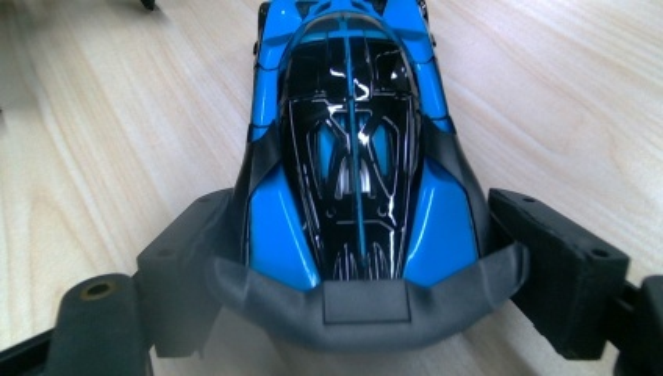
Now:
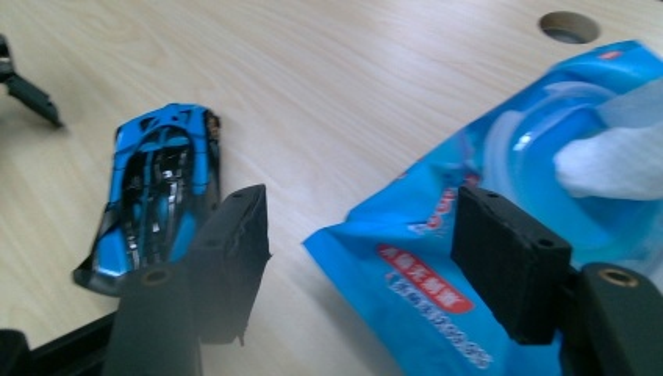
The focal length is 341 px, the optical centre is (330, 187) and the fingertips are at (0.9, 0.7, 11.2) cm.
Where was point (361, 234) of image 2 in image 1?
out of view
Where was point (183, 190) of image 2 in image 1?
[419, 120]
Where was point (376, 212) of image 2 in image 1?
out of view
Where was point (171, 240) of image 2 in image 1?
[405, 219]
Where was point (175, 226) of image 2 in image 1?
[411, 189]
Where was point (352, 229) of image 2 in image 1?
out of view
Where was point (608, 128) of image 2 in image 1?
out of view
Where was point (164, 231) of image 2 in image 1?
[385, 193]
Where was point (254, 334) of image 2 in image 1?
out of view
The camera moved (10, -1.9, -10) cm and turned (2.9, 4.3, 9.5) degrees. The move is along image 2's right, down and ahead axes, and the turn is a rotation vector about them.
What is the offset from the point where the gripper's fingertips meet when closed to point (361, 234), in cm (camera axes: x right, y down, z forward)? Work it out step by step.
In image 1: out of view, so can't triangulate
Depth: about 15.8 cm
Right of the camera = (x - centre x) * depth / focal length = (361 - 330) * 15.8 / 341 = 1.4 cm
Down from the camera = (y - centre y) * depth / focal length = (234 - 187) * 15.8 / 341 = 2.2 cm
From the fingertips = (right, down, depth) - fingertips = (1.4, 2.2, 15.8) - (0.9, 0.7, 11.2) = (0.5, 1.5, 4.6) cm
Between the fingers? no
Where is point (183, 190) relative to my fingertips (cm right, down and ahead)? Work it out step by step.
In image 1: (419, 120)
Lens distortion: small
With the camera's turn undone = (419, 120) rotated by (-2.9, -4.3, -9.5) degrees = (381, 127)
Disparity in x = 381 - 183 = 198 px
Pixels from centre = 381 - 330 = 51 px
Depth = (focal length * move right - pixels from centre * move ahead) / disparity = (341 * 10 - 51 * (-10)) / 198 = (3410 - (-510)) / 198 = 3920 / 198 = 19.8 cm
Right of the camera = (x - centre x) * depth / focal length = (183 - 330) * 19.8 / 341 = -8.5 cm
Down from the camera = (y - centre y) * depth / focal length = (190 - 187) * 19.8 / 341 = 0.2 cm
From the fingertips = (right, down, depth) - fingertips = (-8.5, 0.2, 19.8) - (0.9, 0.7, 11.2) = (-9.4, -0.5, 8.6) cm
Between the fingers? no
